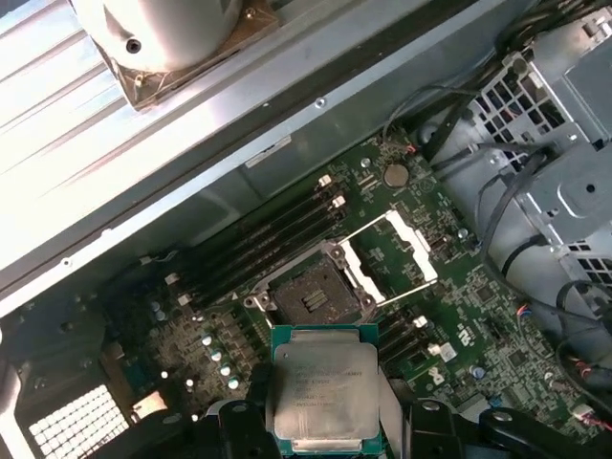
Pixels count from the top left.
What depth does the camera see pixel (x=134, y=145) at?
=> 352 millimetres
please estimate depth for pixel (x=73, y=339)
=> 236 millimetres
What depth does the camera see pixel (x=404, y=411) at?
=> 113 millimetres
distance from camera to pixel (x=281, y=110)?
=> 175 millimetres
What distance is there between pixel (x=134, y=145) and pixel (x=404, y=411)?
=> 333 millimetres
